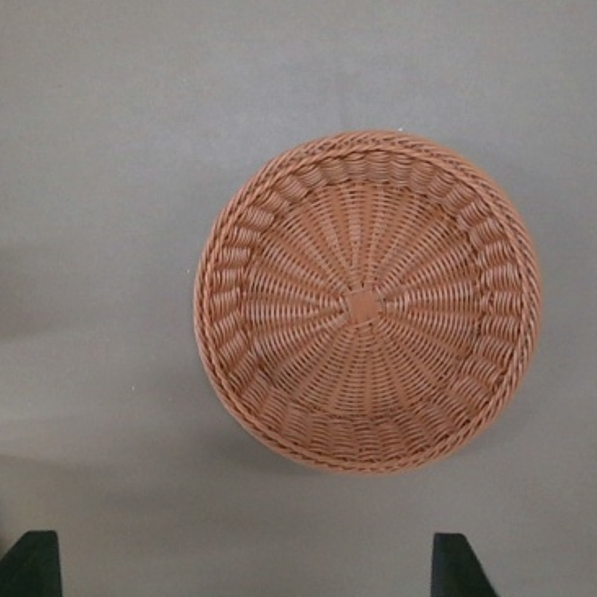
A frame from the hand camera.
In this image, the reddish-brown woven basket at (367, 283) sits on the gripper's right.
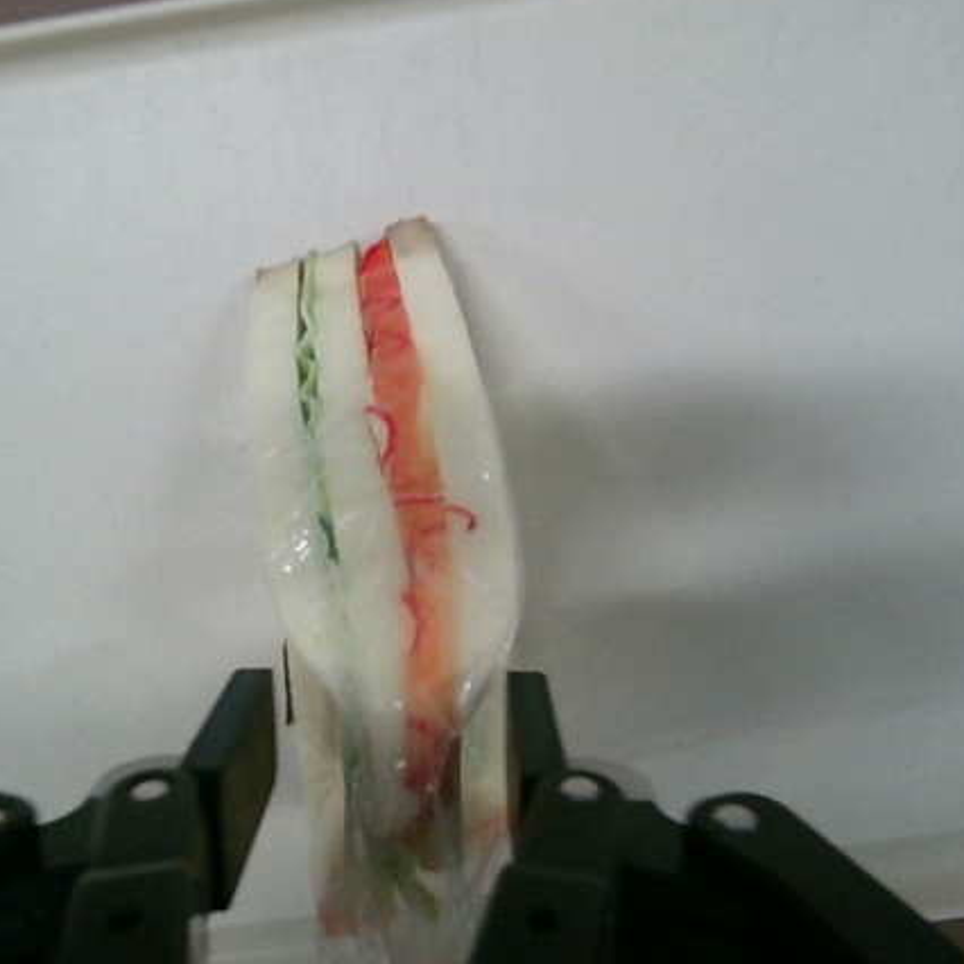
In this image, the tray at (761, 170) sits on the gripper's right.
